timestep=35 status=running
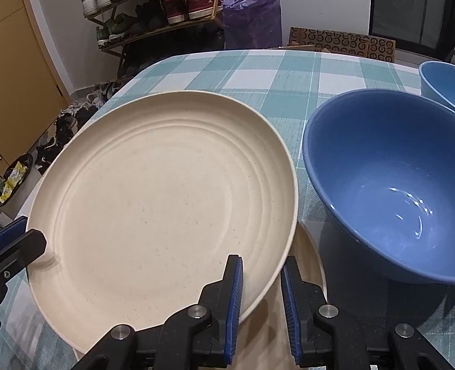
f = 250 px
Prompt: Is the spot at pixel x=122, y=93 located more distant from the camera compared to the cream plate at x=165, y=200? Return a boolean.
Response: True

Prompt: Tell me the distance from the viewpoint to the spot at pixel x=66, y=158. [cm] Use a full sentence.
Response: The distance from the camera to the spot at pixel x=66, y=158 is 20.0 cm.

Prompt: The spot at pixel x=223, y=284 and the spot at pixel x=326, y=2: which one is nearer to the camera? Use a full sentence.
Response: In the comparison between the spot at pixel x=223, y=284 and the spot at pixel x=326, y=2, the closer to the camera is the spot at pixel x=223, y=284.

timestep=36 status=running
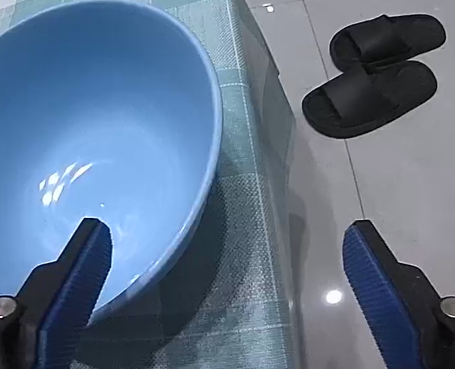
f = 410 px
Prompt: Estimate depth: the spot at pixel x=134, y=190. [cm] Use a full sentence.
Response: Relative to the camera, the spot at pixel x=134, y=190 sits at a depth of 24.2 cm.

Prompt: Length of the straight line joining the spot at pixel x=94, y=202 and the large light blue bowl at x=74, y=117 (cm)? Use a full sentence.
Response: The straight-line distance between the spot at pixel x=94, y=202 and the large light blue bowl at x=74, y=117 is 5.7 cm.

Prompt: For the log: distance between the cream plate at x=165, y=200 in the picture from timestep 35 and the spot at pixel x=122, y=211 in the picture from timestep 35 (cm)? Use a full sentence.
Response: Going straight from the cream plate at x=165, y=200 in the picture from timestep 35 to the spot at pixel x=122, y=211 in the picture from timestep 35 covers 4.0 cm.

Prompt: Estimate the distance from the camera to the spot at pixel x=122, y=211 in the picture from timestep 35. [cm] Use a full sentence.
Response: The spot at pixel x=122, y=211 in the picture from timestep 35 lies at roughly 19.2 cm from the camera.

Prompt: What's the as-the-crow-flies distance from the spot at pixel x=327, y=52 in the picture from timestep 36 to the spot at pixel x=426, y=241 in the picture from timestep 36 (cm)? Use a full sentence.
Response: The spot at pixel x=327, y=52 in the picture from timestep 36 and the spot at pixel x=426, y=241 in the picture from timestep 36 are 47.7 cm apart.

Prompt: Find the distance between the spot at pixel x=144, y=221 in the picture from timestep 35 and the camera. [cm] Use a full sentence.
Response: Measured from the camera, the spot at pixel x=144, y=221 in the picture from timestep 35 is 18.4 cm away.

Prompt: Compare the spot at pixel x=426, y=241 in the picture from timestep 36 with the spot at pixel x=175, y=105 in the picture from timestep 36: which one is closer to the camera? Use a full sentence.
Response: Of the spot at pixel x=426, y=241 in the picture from timestep 36 and the spot at pixel x=175, y=105 in the picture from timestep 36, the camera is closer to the spot at pixel x=175, y=105 in the picture from timestep 36.

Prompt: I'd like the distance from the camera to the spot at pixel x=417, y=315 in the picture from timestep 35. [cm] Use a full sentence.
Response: The spot at pixel x=417, y=315 in the picture from timestep 35 sits 14.2 cm from the camera.

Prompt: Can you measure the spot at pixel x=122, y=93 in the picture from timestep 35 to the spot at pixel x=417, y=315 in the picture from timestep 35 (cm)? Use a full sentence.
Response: distance from the spot at pixel x=122, y=93 in the picture from timestep 35 to the spot at pixel x=417, y=315 in the picture from timestep 35 is roughly 63.1 cm

